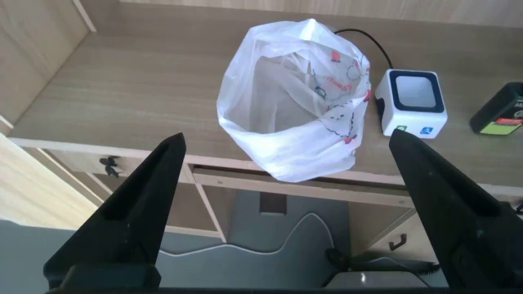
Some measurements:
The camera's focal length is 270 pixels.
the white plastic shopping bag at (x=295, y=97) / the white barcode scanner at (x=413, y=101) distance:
8.2 inches
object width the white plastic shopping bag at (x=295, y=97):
10.0 inches
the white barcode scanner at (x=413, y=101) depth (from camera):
18.5 inches
